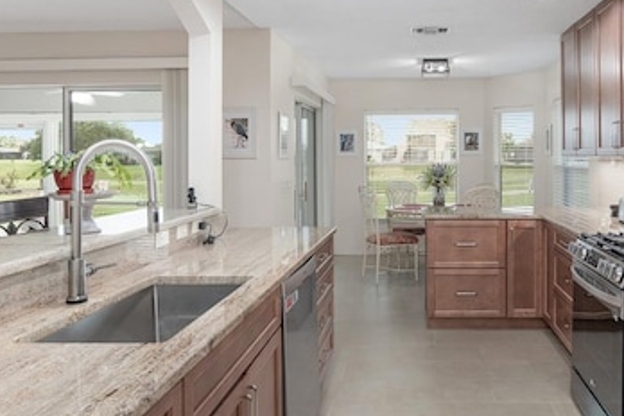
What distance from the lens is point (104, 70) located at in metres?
5.13

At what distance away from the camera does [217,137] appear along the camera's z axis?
3.16 m

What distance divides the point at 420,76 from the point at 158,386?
615cm

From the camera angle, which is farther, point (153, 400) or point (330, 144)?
point (330, 144)

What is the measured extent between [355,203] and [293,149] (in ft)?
8.06

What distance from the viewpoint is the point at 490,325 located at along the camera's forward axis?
13.7ft

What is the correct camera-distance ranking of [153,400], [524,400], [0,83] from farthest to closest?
1. [0,83]
2. [524,400]
3. [153,400]

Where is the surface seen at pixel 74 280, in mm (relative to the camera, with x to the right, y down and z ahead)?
(-730, 218, 1907)

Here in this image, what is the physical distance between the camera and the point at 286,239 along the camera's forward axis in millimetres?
3039

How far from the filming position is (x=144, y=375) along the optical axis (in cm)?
125

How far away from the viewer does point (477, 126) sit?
6944 mm

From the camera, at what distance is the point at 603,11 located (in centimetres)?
327

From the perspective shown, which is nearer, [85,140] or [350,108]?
[85,140]

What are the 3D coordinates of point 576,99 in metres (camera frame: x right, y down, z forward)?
(2.11, -0.86, 3.97)

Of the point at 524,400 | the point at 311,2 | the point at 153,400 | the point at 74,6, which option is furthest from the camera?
the point at 74,6

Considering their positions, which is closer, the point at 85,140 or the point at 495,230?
the point at 495,230

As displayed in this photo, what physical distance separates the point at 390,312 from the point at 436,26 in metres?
2.46

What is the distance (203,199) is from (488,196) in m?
4.24

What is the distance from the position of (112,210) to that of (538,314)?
156 inches

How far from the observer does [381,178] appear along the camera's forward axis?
7292mm

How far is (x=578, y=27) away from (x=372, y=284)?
329cm

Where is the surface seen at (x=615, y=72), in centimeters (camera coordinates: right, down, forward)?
(194, -86, 312)

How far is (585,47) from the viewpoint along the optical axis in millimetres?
3689
